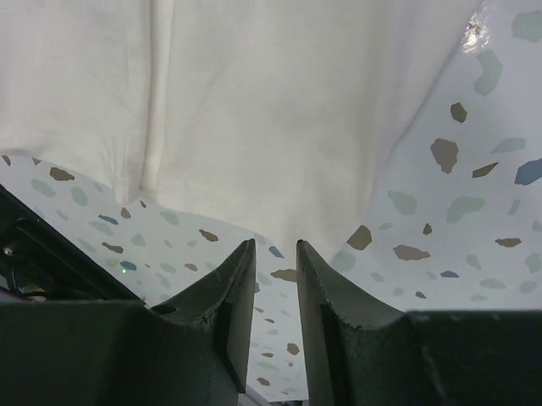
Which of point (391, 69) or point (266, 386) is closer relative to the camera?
point (391, 69)

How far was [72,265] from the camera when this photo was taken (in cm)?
29.8

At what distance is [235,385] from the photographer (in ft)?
0.293

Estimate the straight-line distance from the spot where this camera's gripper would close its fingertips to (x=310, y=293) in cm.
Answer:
5.6

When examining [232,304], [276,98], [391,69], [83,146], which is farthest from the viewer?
[83,146]

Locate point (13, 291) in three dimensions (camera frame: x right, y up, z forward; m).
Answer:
(-0.272, -0.086, 0.339)

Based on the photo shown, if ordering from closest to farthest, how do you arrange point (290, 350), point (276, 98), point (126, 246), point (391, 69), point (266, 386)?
point (391, 69) → point (276, 98) → point (126, 246) → point (290, 350) → point (266, 386)

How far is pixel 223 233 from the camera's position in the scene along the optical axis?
242 millimetres

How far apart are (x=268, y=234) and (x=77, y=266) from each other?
0.624 feet

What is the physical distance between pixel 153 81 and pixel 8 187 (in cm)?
17.7

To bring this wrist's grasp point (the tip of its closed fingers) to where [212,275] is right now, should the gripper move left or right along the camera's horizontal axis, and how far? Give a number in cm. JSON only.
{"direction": "left", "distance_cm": 1.9}

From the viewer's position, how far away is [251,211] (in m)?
0.222

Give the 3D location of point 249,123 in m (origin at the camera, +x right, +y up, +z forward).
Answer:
(-0.016, 0.046, 0.183)

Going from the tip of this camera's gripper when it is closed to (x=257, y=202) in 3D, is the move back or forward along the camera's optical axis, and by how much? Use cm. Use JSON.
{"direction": "forward", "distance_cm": 6.7}

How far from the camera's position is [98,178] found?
230 mm

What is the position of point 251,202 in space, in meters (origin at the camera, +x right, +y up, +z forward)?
(-0.017, 0.004, 0.218)

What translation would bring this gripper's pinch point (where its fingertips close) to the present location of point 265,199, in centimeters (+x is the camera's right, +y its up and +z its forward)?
(-0.6, 2.4, 6.4)

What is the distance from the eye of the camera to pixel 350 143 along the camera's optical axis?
177 millimetres

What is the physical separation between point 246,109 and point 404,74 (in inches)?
3.15

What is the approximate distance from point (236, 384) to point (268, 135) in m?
0.129

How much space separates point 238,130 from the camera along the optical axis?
0.614 ft

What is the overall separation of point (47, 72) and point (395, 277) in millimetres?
252

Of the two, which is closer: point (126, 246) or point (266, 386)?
point (126, 246)

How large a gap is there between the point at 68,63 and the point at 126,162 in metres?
0.063

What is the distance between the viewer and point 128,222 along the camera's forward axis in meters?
0.257

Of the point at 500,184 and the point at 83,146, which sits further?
the point at 83,146

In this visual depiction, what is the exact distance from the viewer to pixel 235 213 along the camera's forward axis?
8.93 inches
